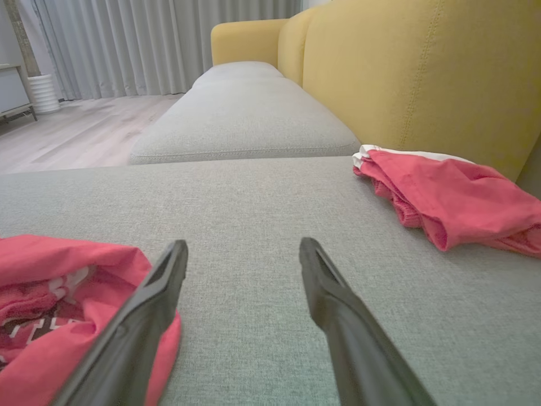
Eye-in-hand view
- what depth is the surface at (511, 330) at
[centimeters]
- 18.3 cm.
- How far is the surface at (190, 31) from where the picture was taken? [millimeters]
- 3254 mm.
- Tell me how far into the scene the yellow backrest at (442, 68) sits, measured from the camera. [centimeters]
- 53.1 cm.
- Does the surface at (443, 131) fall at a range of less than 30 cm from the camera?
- No.
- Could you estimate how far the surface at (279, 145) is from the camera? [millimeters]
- 618 mm.
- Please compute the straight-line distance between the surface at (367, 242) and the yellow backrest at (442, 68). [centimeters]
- 44.4 cm.
